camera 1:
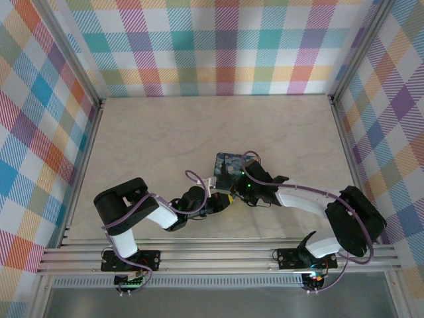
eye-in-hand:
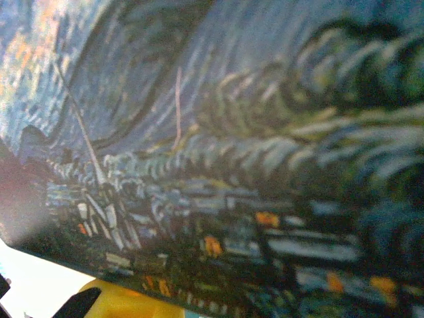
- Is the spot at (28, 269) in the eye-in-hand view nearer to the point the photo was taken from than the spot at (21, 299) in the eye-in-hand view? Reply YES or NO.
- YES
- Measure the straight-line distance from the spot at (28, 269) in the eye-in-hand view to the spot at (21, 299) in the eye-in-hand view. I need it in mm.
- 169 mm
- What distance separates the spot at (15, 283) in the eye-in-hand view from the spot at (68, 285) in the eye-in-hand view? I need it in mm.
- 292 mm
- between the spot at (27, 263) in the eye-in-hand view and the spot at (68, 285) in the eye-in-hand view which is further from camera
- the spot at (27, 263) in the eye-in-hand view
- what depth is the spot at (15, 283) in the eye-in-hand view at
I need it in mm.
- 502 mm
